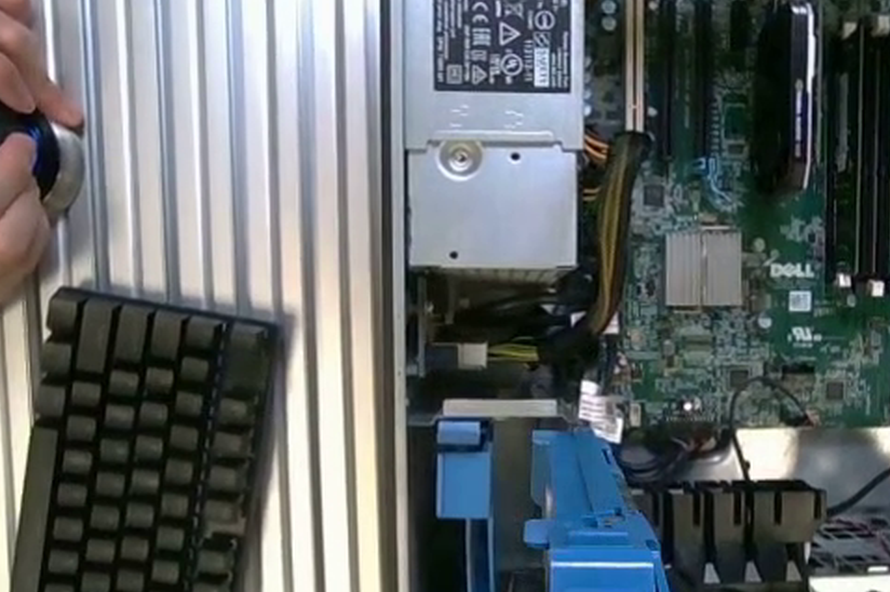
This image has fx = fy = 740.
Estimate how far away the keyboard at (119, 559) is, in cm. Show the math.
Real size: about 12.1 cm
Edge pixels: (17, 544), (236, 578)
Size in pixels = sqrt((236 - 17)^2 + (578 - 544)^2) = 222 px
Distance from the camera = focal length * real size / size in pixels = 740 * 12.1 / 222 = 40.3 cm
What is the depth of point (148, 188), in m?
0.429
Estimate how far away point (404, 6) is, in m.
0.265
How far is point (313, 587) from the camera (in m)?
0.452
